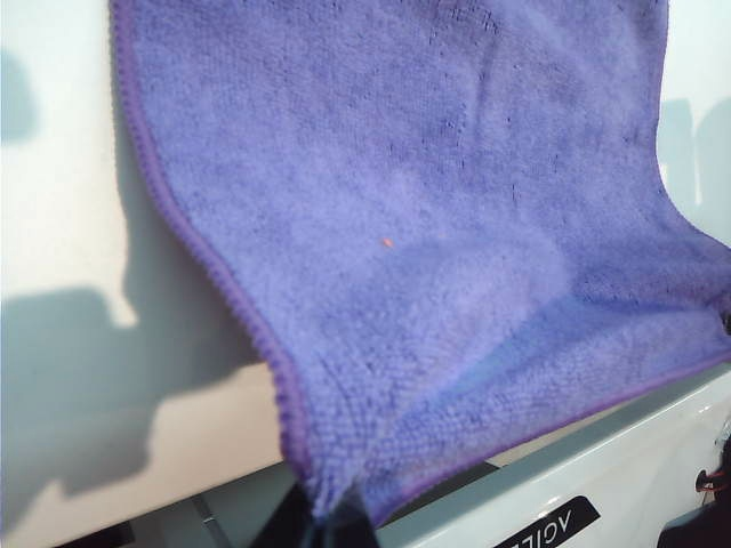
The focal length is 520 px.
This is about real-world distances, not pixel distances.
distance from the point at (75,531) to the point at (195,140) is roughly 5 in
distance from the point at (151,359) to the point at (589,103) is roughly 10 in
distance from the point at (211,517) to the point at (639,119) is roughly 12 in
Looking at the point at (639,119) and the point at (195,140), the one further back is the point at (639,119).
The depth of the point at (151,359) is 7 in.
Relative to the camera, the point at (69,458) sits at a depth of 6 in.
